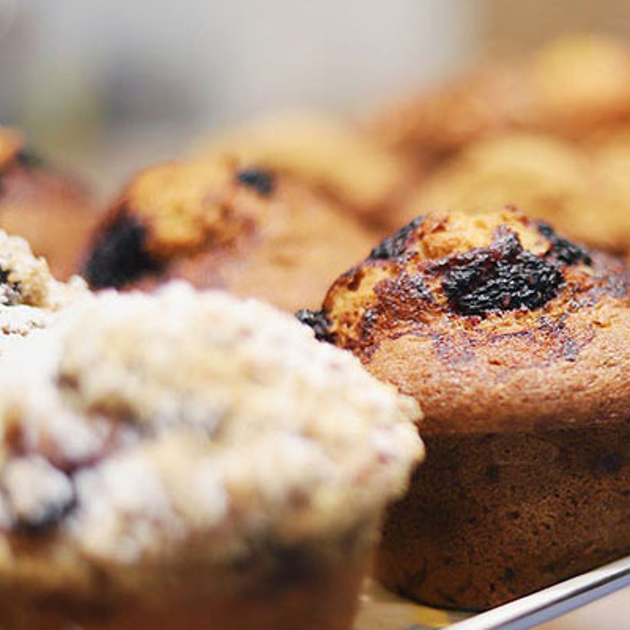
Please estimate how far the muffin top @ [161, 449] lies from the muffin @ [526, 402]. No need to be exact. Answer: Around 80 mm.
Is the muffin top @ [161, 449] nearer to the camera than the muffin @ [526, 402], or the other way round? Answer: The muffin top, I think.
